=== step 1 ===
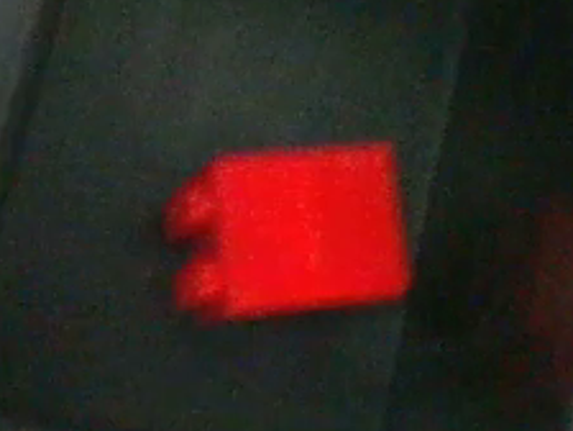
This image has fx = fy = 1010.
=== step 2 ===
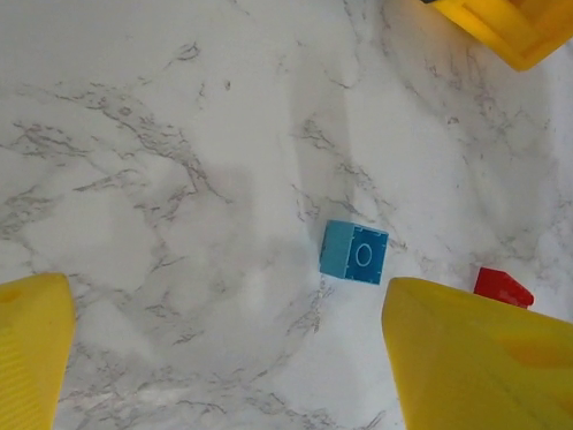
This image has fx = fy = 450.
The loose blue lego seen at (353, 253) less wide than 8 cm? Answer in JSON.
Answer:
{"value": true}
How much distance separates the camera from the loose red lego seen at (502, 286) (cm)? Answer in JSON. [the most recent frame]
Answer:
{"value_cm": 34.5}
